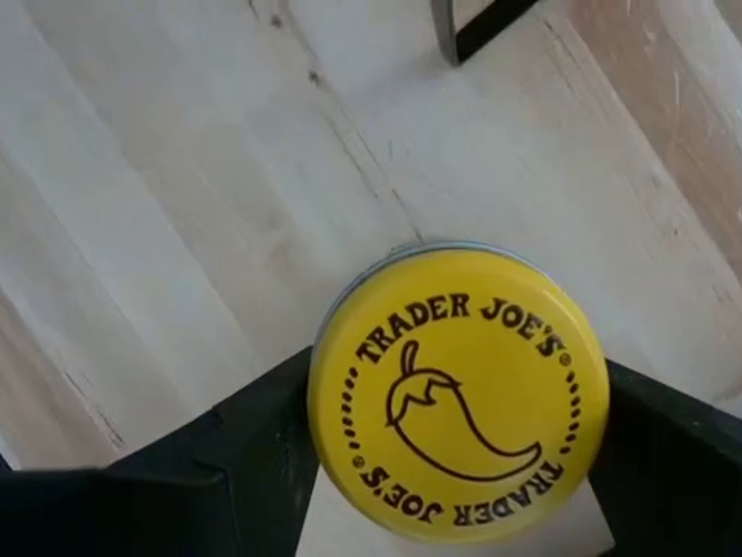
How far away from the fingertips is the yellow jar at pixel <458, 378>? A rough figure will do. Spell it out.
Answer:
thirty millimetres
